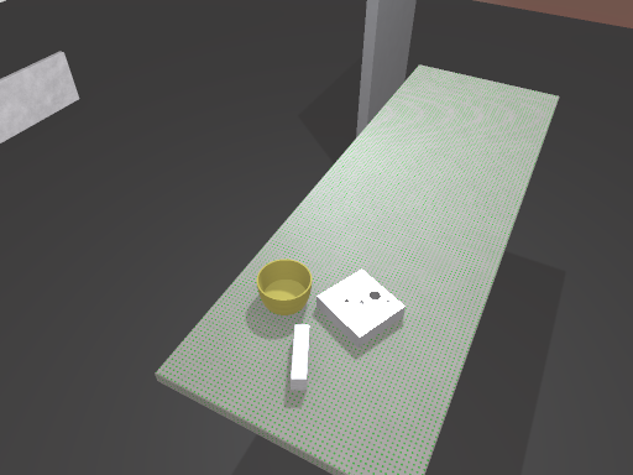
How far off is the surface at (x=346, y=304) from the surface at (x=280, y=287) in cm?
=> 15.8
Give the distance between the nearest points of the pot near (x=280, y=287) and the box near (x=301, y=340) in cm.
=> 4.5
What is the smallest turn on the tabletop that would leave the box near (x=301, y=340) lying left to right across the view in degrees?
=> 88
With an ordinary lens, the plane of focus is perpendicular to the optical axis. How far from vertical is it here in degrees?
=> 43
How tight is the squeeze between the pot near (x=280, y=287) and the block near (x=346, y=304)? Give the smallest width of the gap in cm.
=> 1.5
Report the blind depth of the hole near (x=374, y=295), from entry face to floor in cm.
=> 2.4
